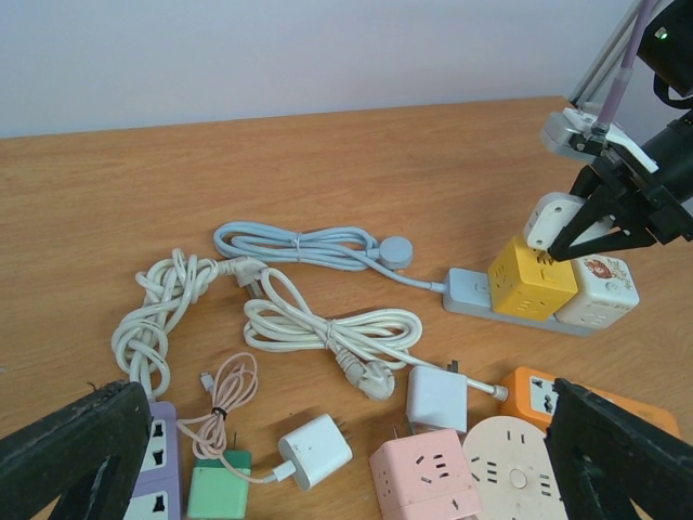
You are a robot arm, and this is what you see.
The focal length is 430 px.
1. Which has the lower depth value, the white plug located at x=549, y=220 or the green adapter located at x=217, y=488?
Going with the green adapter.
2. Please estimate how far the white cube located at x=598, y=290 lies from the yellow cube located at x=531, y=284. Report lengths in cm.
About 6.9cm, straight-line.
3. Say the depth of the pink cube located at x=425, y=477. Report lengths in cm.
29.9cm or so.
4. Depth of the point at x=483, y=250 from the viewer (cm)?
Somewhere near 52.7cm.
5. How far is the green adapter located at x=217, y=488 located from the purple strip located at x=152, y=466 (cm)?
Looks like 4.9cm.
